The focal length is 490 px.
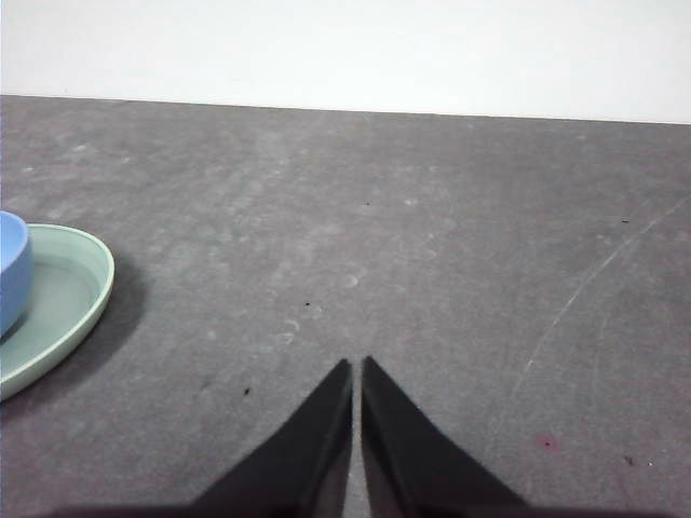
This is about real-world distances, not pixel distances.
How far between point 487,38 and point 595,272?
38.7cm

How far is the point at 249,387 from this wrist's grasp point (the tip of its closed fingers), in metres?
0.166

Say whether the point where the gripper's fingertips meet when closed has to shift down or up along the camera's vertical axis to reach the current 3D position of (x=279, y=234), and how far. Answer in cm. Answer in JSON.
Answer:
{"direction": "up", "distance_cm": 4.9}

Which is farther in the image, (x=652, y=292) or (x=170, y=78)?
(x=170, y=78)

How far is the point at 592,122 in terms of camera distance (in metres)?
0.644

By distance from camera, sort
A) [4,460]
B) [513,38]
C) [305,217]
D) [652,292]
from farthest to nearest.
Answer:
[513,38]
[305,217]
[652,292]
[4,460]

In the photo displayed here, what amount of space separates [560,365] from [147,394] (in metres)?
0.235

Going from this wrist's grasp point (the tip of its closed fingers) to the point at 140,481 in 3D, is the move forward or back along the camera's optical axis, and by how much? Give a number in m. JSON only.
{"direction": "forward", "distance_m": 0.103}

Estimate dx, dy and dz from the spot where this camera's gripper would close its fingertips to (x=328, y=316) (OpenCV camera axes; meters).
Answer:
(-0.018, 0.010, 0.200)

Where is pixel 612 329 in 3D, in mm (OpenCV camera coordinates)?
(163, 46, 309)

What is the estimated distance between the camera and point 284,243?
40.3 centimetres

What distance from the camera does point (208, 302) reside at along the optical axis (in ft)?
1.108

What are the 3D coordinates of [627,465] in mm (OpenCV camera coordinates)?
(129, 98, 230)

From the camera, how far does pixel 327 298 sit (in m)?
0.340

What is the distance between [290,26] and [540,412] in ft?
1.912

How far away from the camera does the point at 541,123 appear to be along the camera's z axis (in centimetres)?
64.7

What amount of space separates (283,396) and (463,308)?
135 millimetres

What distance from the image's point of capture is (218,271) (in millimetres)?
370

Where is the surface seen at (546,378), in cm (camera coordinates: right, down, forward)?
(10.9, 6.8, 27.6)

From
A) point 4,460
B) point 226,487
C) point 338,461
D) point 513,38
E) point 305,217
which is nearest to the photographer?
point 226,487

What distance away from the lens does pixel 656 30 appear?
1.909 ft

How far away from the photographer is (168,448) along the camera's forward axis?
24.1 cm

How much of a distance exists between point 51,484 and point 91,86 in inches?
27.29

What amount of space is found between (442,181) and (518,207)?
0.281 feet

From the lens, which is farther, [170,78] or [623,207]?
[170,78]

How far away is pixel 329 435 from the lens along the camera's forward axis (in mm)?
84

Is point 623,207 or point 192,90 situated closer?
point 623,207
